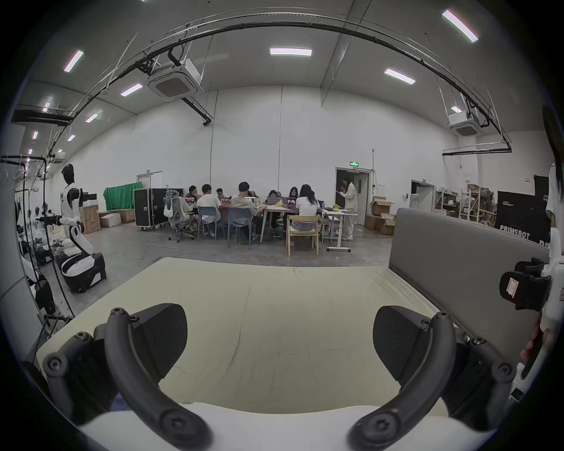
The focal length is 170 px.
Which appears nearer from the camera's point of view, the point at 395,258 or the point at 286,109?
the point at 395,258

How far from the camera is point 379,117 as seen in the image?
5.193 meters

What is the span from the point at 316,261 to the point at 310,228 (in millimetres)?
597

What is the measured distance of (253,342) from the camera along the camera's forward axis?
0.544 meters

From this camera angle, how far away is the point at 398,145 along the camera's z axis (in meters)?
5.427

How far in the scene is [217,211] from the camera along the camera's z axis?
3314mm

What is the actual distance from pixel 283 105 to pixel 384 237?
5.797 meters

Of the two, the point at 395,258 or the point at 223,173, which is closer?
the point at 395,258

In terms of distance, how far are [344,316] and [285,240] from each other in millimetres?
3210

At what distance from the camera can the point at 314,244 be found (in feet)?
11.052

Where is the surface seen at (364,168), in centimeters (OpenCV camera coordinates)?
(314.4, -224.0, 566.9)

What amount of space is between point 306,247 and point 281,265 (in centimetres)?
108.5

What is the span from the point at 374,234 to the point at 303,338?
5045mm

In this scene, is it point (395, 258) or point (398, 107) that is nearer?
point (395, 258)

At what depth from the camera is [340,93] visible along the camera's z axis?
504.0cm

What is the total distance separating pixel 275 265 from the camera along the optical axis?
2475 millimetres

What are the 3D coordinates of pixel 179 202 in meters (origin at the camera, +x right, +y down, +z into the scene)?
(-2.217, -0.515, 3.130)

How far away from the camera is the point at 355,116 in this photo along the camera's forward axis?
5241 mm

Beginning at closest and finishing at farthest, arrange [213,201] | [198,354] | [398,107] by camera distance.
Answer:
[198,354]
[213,201]
[398,107]

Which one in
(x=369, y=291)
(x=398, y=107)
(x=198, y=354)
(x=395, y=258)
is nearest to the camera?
(x=198, y=354)

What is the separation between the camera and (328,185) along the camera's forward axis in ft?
19.045

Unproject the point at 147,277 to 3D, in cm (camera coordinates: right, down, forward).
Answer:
(-96.2, 36.2, 90.1)

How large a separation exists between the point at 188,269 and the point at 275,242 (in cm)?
259.5
